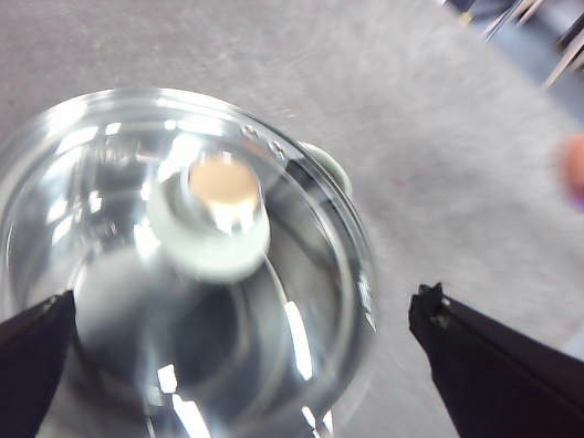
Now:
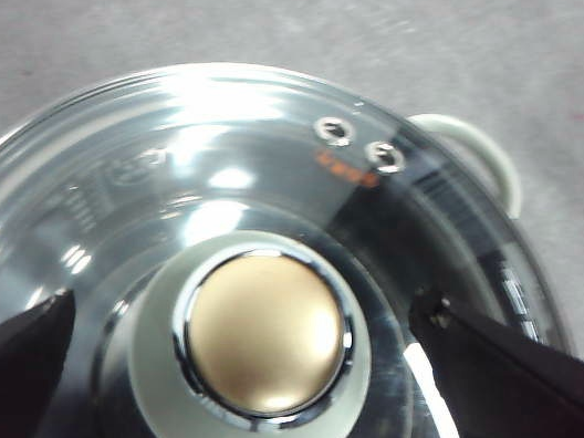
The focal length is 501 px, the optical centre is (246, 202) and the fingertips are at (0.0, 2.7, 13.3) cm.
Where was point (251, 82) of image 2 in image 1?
[199, 105]
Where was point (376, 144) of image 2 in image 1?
[272, 141]
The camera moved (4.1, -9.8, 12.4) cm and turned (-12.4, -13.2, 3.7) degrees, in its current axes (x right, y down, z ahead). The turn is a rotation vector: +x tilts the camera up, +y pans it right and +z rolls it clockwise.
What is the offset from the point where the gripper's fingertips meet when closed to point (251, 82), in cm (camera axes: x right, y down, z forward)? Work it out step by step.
Same point in image 1: (199, 105)
Lens distortion: small
With the camera's turn undone = (199, 105) rotated by (12.4, 13.2, -3.7) degrees = (306, -16)
Disparity in y = -16 - 82 = -98 px
Pixels from centre = -16 - 202 = -218 px
Depth = (focal length · move down - pixels from centre · move ahead) / disparity = (501 · (-9.8) - (-218) · 12.4) / (-98) = (-4909.8 - (-2703.2)) / (-98) = -2206.6 / (-98) = 22.5 cm
Right of the camera = (x - centre x) · depth / focal length = (251 - 246) · 22.5 / 501 = 0.2 cm
Down from the camera = (y - centre y) · depth / focal length = (82 - 202) · 22.5 / 501 = -5.4 cm
From the fingertips = (right, down, depth) - fingertips = (0.2, -5.4, 22.5) - (0.0, 2.7, 13.3) = (0.2, -8.1, 9.2) cm
Would closing now pinch that exact spot? no
